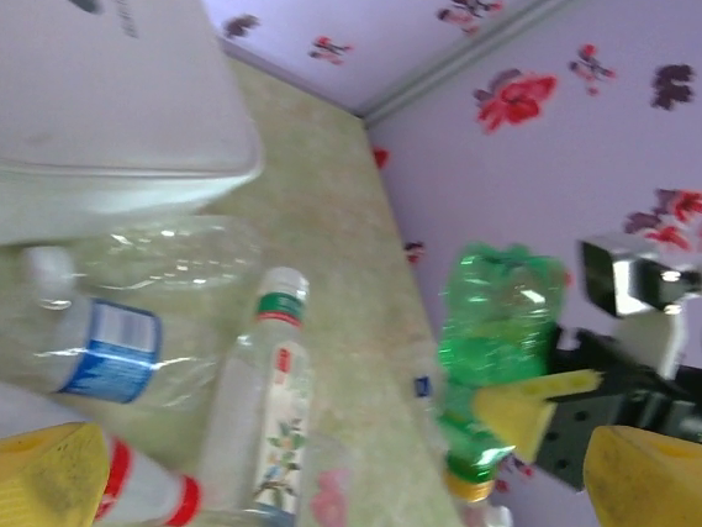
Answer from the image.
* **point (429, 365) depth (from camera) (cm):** 63.5
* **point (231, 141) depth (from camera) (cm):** 34.8
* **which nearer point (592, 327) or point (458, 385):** point (458, 385)
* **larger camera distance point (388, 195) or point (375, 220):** point (388, 195)
